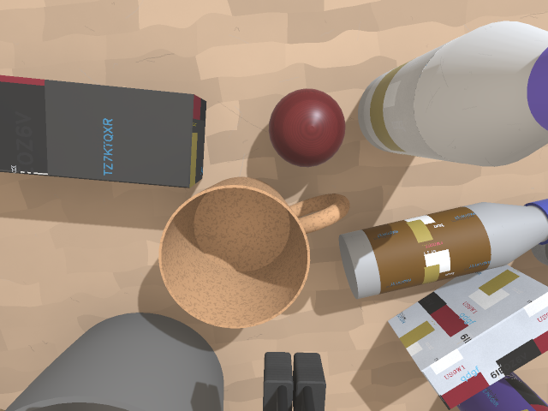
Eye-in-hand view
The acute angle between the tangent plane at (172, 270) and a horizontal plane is 87°.
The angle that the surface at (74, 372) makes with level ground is 89°.
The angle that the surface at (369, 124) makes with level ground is 90°.
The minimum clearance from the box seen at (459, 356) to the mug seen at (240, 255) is 98 mm.
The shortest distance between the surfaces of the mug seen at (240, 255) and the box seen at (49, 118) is 6 mm.
